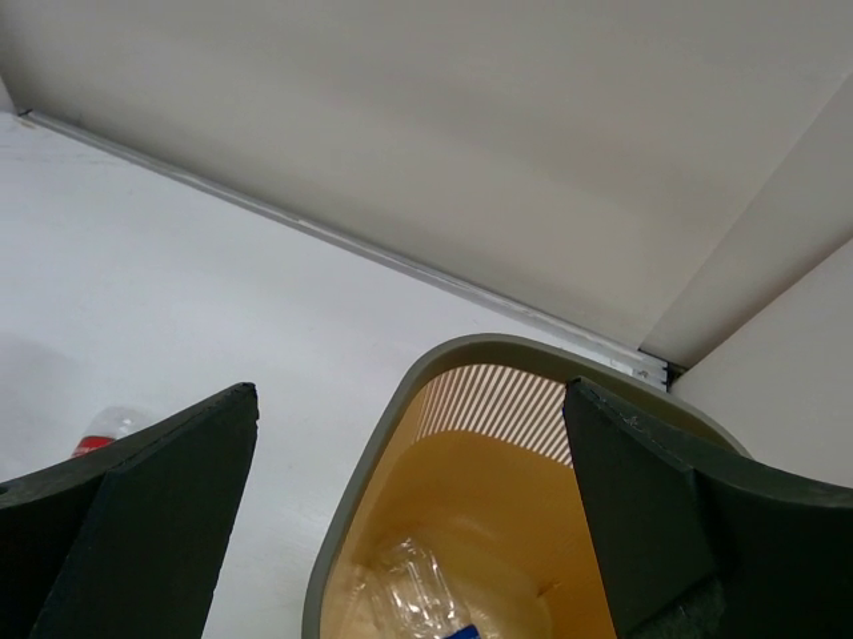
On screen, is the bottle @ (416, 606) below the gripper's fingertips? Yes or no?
Yes
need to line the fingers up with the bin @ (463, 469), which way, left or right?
Right
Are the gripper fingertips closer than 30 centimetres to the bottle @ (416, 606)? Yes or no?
No
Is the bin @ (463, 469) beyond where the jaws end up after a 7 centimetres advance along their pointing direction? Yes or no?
Yes
